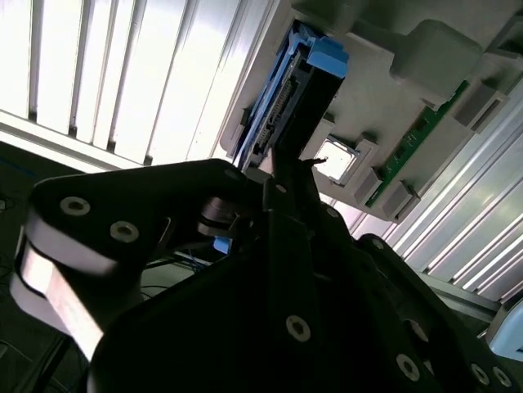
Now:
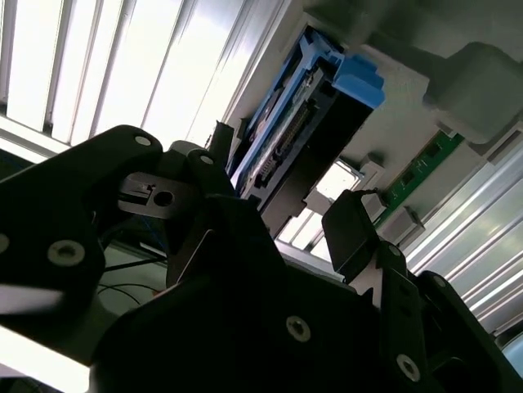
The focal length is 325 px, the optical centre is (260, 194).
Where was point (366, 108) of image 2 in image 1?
[336, 78]
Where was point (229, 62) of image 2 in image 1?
[228, 61]
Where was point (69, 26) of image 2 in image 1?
[88, 39]
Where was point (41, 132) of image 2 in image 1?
[67, 135]
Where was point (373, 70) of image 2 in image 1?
[340, 48]
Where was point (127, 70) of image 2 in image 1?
[139, 73]
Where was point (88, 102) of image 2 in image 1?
[107, 105]
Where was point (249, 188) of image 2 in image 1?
[249, 156]
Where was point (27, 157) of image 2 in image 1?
[56, 159]
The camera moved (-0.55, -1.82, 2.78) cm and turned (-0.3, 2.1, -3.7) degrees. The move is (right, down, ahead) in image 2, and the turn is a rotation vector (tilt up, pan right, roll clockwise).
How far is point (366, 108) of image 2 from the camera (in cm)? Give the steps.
Same point in image 1: (336, 78)
Lens distortion: small
With the camera's turn undone = (336, 78) rotated by (0.3, -2.1, 3.7) degrees = (331, 82)
Shift in x = 331 − 366 = -35 px
Pixels from centre = 331 − 260 = 71 px
Depth = (focal length × move right − pixels from centre × move ahead) / shift = (325 × (-0.55) − 71 × 2.78) / (-35) = (-178.75 − 197.38) / (-35) = -376.13 / (-35) = 10.7 cm
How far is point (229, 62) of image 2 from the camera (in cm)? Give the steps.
Same point in image 1: (228, 61)
Lens distortion: small
With the camera's turn undone = (228, 61) rotated by (0.3, -2.1, 3.7) degrees = (225, 56)
Shift in y = 56 − 62 = -6 px, too small to triangulate
Estimated depth ≈ 25.2 cm
